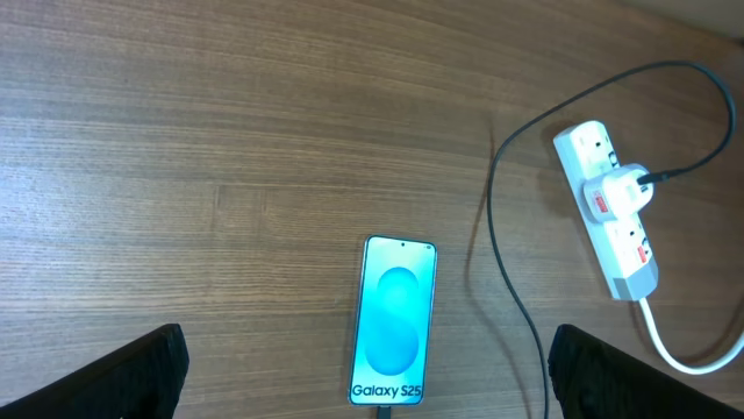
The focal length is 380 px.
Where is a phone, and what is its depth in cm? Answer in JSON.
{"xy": [399, 265], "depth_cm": 34.2}
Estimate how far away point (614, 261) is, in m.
0.416
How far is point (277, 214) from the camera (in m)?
0.320
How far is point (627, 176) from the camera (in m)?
0.381
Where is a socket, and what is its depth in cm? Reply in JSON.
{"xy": [585, 149], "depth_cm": 41.2}
